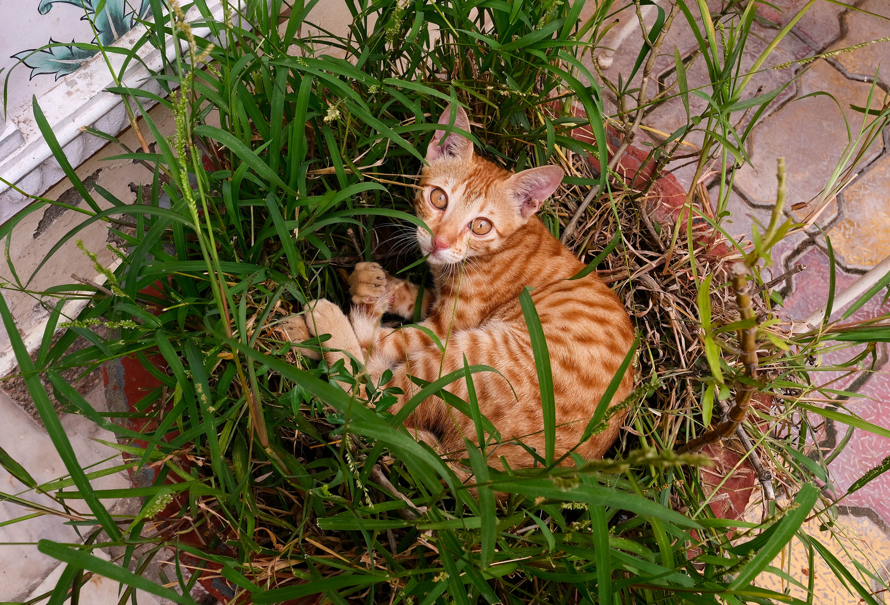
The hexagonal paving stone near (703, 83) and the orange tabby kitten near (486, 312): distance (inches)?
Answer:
17.0 inches
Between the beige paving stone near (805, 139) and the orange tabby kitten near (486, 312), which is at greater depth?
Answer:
the beige paving stone
